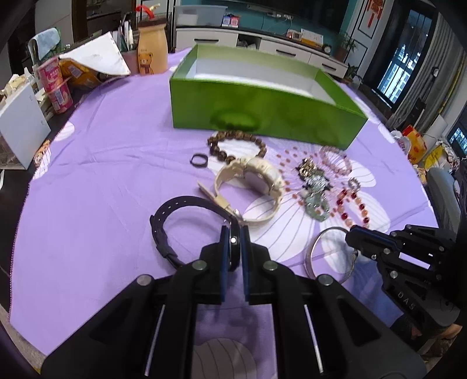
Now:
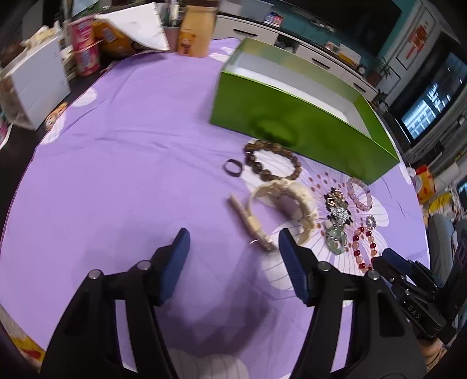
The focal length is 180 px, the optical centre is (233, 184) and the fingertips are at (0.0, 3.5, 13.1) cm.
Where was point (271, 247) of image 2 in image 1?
[244, 223]
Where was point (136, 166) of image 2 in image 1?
[115, 178]
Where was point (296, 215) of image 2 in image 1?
[266, 189]
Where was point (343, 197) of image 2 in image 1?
[316, 165]
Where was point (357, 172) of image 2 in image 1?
[328, 140]
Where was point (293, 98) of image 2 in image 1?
[247, 87]
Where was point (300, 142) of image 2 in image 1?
[263, 125]
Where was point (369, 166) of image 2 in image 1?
[340, 132]
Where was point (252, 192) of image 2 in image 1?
[216, 177]
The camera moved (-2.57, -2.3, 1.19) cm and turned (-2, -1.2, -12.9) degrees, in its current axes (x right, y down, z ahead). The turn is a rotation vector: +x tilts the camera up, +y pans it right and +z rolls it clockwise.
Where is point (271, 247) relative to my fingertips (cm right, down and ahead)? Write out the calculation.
Match in image 1: (244, 223)
Lens distortion: small
With the camera's turn undone = (244, 223) rotated by (2, 1.2, 12.9) degrees = (239, 218)
Parallax in x = 239 - 271 = -32 px
Pixels from centre = 239 - 233 = 6 px
Depth = (focal length * move right - pixels from centre * move ahead) / parallax = (180 * (-2.57) - 6 * 1.19) / (-32) = (-462.6 - 7.14) / (-32) = -469.74 / (-32) = 14.7 cm
Right of the camera ~ 3.3 cm
Down from the camera ~ 5.4 cm
Offset = (right, down, depth) - fingertips = (3.3, 5.4, 14.7) - (0.0, 3.5, 13.1) = (3.3, 1.9, 1.6) cm
Between the fingers? no
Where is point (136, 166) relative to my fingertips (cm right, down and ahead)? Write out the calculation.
Match in image 1: (115, 178)
Lens distortion: too large to triangulate
Estimated depth ~ 15.6 cm
Right of the camera ~ -9.5 cm
Down from the camera ~ -1.8 cm
Offset = (right, down, depth) - fingertips = (-9.5, -1.8, 15.6) - (0.0, 3.5, 13.1) = (-9.5, -5.3, 2.5) cm
Between the fingers? no
